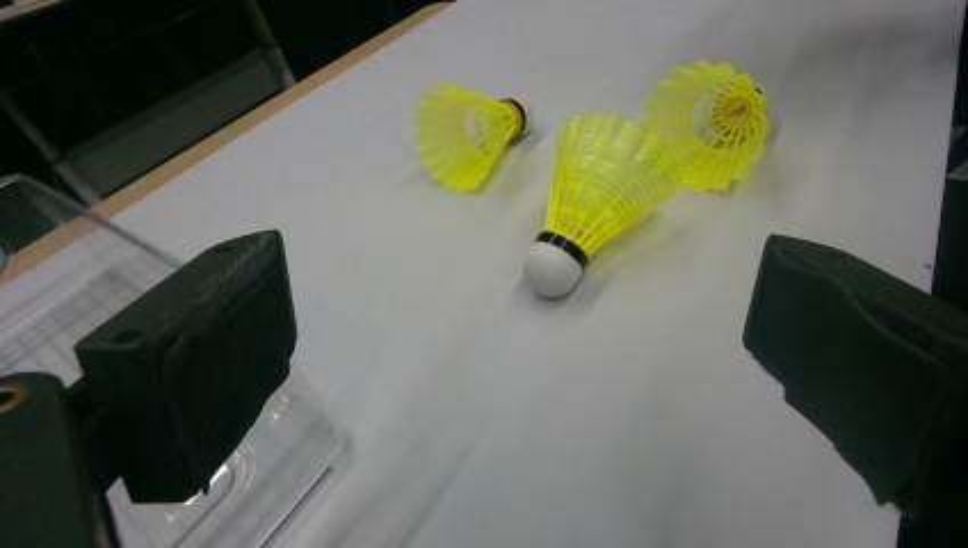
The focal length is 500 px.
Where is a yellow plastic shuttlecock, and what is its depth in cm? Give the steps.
Location: (469, 124)
Opposite edges: (455, 187), (479, 92)
Span in the image = √((479 − 455)² + (187 − 92)²) = 98 px
True span ≈ 5.9 cm
Distance = focal length × true span / span in the image = 500 × 5.9 / 98 = 30.1 cm
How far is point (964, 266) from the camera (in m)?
0.202
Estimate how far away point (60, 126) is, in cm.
136.0
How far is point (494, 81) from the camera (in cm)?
43.0
